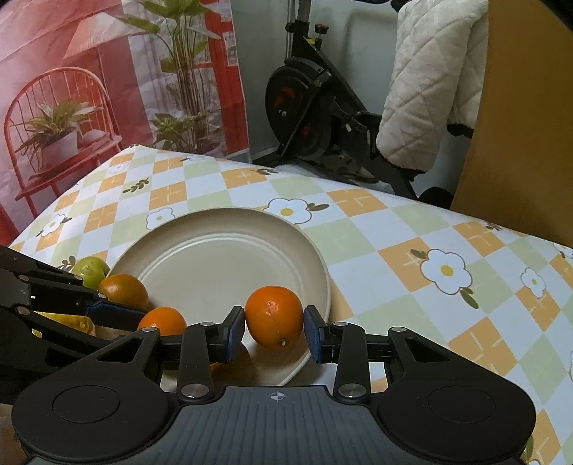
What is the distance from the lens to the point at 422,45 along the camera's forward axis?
1.227 ft

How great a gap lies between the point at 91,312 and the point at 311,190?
0.28 metres

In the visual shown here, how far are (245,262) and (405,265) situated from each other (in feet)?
0.49

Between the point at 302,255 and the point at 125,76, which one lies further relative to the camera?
the point at 125,76

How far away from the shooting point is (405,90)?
46.9cm

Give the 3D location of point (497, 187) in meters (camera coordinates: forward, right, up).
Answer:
(0.322, 0.373, 0.104)

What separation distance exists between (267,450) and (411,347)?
0.210 ft

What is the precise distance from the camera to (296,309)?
0.14 m

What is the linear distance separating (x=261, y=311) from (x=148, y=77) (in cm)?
94.5

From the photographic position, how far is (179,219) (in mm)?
263

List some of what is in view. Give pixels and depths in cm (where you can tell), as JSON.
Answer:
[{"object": "exercise bike", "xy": [312, 107], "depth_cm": 100.5}, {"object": "white quilted cloth", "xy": [430, 82], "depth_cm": 40.7}, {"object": "yellow fruit", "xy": [77, 322], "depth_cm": 17.6}, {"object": "wooden panel", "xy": [519, 125]}]

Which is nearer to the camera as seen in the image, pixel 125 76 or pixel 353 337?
pixel 353 337

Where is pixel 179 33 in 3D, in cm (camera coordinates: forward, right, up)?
(65.2, -32.9, 75.0)

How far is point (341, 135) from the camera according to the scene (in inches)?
39.54

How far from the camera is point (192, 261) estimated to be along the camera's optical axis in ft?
0.81

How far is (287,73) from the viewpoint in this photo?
0.99m

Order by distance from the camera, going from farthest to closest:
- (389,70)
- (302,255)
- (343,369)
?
(389,70) → (302,255) → (343,369)

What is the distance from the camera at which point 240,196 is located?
33.1cm
